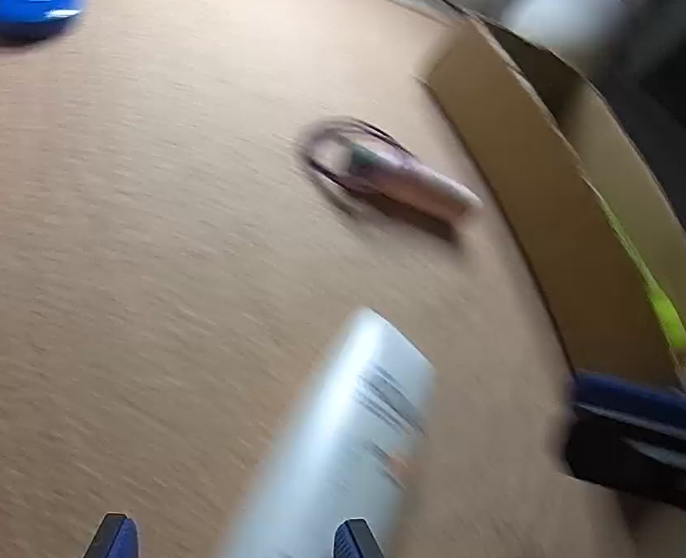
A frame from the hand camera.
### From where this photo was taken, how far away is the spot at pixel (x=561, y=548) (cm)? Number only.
20.2

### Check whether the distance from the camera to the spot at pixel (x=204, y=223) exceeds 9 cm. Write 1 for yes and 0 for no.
1

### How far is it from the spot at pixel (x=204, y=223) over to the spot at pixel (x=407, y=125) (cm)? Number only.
16.4

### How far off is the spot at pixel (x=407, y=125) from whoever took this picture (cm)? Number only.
29.9

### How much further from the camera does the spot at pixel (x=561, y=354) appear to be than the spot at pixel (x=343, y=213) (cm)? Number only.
4.1

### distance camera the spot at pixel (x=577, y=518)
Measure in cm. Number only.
21.7

